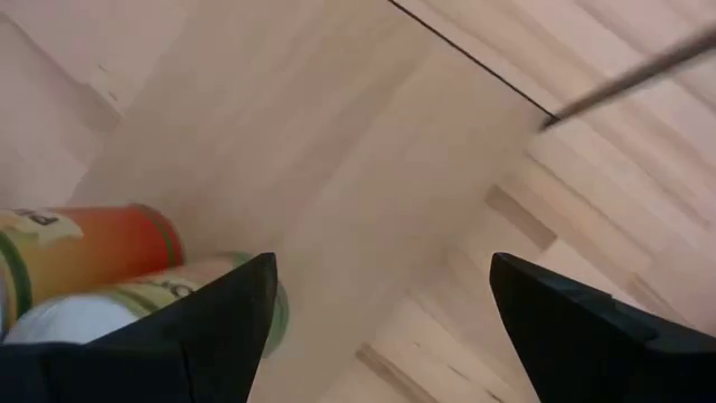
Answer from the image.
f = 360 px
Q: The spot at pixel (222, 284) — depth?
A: 3.2 in.
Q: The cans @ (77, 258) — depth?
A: 6.2 in.
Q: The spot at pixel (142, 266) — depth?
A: 7.5 in.
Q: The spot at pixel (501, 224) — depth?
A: 9.1 in.
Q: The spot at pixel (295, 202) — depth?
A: 8.3 in.
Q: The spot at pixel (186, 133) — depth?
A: 8.6 in.
